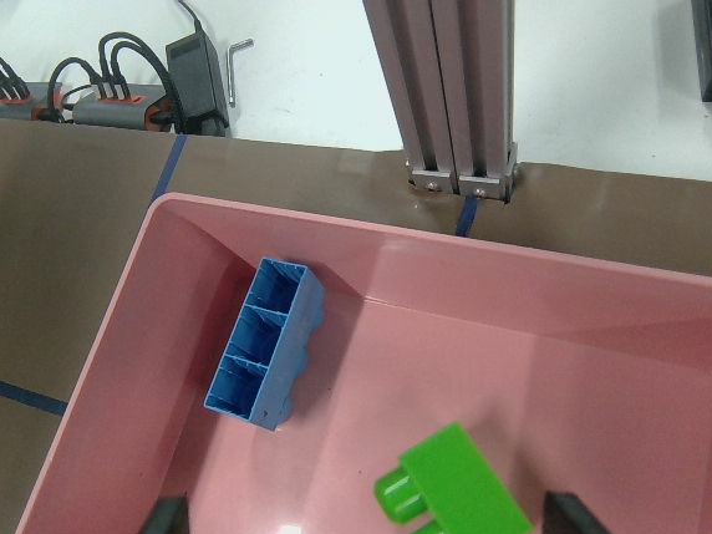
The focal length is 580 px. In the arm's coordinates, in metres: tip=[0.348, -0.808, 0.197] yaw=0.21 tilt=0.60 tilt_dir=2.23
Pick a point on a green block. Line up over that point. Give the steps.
Green block: pixel (443, 478)
Where the gripper would land: (431, 528)
Offset right in the picture: about 0.009 m
Offset up in the picture: about 0.024 m
Picture right, in the arm's axes = (cos(yaw), sin(yaw)) = (cos(0.21), sin(0.21)) = (0.978, 0.208)
Picture up, in the arm's axes = (-sin(yaw), cos(yaw)) = (-0.208, 0.978)
Move = offset right * picture right + offset up * picture up = 0.009 * (0.978, 0.208) + 0.024 * (-0.208, 0.978) = (0.004, 0.025) m
Goal = tip + move = (0.348, -0.808) + (0.004, 0.025) = (0.352, -0.783) m
Length of the move = sqrt(0.004^2 + 0.025^2) = 0.025 m
Lined up before the move (within 0.02 m)? 0.025 >= 0.02, so no
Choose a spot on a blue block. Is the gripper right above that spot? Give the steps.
Blue block: pixel (285, 280)
Where the gripper would land: (431, 528)
Offset right in the picture: about -0.078 m
Offset up in the picture: about 0.149 m
Picture right, in the arm's axes = (cos(yaw), sin(yaw)) = (cos(0.21), sin(0.21)) = (0.978, 0.208)
Picture up, in the arm's axes = (-sin(yaw), cos(yaw)) = (-0.208, 0.978)
Move = offset right * picture right + offset up * picture up = -0.078 * (0.978, 0.208) + 0.149 * (-0.208, 0.978) = (-0.107, 0.129) m
Goal = tip + move = (0.348, -0.808) + (-0.107, 0.129) = (0.241, -0.679) m
Length of the move = sqrt((-0.107)^2 + 0.129^2) = 0.168 m
Lined up (within 0.02 m)? 0.168 >= 0.02, so no
